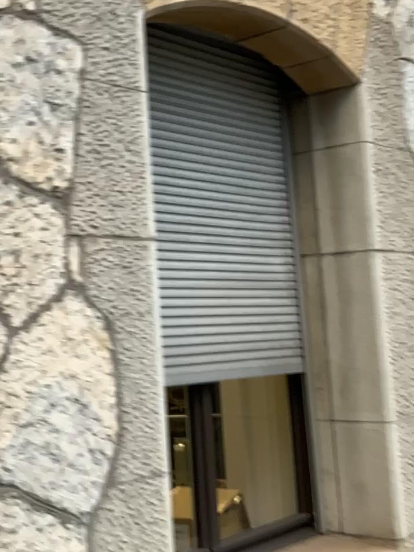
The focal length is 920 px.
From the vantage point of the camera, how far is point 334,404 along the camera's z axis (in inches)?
152

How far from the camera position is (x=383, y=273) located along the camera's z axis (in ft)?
12.7

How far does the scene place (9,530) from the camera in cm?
223

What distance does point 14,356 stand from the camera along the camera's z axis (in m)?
2.28

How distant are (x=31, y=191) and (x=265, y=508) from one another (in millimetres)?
1933

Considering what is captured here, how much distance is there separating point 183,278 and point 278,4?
107 centimetres

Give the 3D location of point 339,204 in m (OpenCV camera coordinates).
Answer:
(0.55, -0.30, 3.84)

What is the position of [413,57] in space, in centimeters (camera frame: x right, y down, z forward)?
(96, -102, 430)

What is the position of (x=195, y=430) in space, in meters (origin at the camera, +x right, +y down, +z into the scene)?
(-0.04, 0.55, 3.42)

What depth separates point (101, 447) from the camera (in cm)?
248

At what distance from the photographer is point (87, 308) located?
2.50 m

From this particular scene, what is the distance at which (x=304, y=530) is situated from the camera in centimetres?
393

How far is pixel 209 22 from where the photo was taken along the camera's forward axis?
3234 mm

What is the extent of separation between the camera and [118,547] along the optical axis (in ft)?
8.28

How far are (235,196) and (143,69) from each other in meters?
0.66
